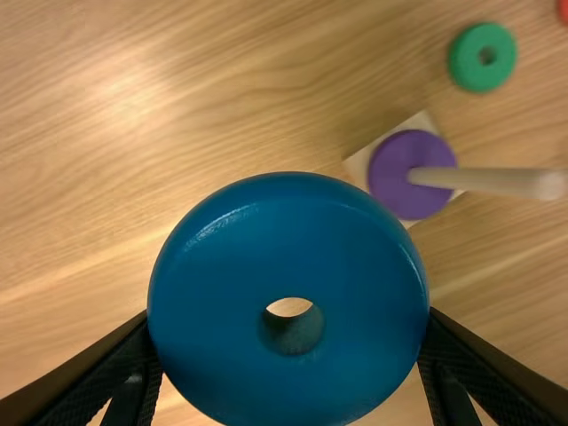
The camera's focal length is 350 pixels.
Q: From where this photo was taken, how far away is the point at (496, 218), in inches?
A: 13.3 in
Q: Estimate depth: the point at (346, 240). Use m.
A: 0.070 m
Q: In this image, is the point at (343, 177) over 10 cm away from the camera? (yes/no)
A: yes
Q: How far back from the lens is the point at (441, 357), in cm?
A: 6.9 cm
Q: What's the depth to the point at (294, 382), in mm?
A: 79 mm
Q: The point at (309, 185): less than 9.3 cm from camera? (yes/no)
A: yes
